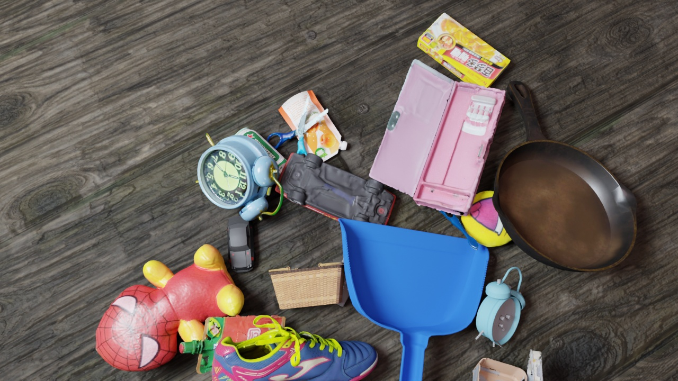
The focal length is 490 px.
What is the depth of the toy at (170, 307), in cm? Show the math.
Endpoints: (97, 351), (225, 264)
Real size ≈ 23.1 cm
Size in pixels = √((225 − 97)² + (351 − 264)²) = 155 px
Distance = focal length × real size ÷ size in pixels = 490 × 23.1 ÷ 155 = 73.0 cm
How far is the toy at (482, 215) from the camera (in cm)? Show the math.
Endpoints: (478, 192), (498, 246)
Real size ≈ 9.3 cm
Size in pixels = √((498 − 478)² + (246 − 192)²) = 58 px
Distance = focal length × real size ÷ size in pixels = 490 × 9.3 ÷ 58 = 78.6 cm
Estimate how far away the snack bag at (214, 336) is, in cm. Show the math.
Endpoints: (196, 371), (285, 317)
Real size ≈ 15.0 cm
Size in pixels = √((285 − 196)² + (371 − 317)²) = 104 px
Distance = focal length × real size ÷ size in pixels = 490 × 15.0 ÷ 104 = 70.7 cm
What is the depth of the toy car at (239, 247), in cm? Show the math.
Endpoints: (237, 214), (243, 272)
Real size ≈ 9.3 cm
Size in pixels = √((243 − 237)² + (272 − 214)²) = 58 px
Distance = focal length × real size ÷ size in pixels = 490 × 9.3 ÷ 58 = 78.6 cm
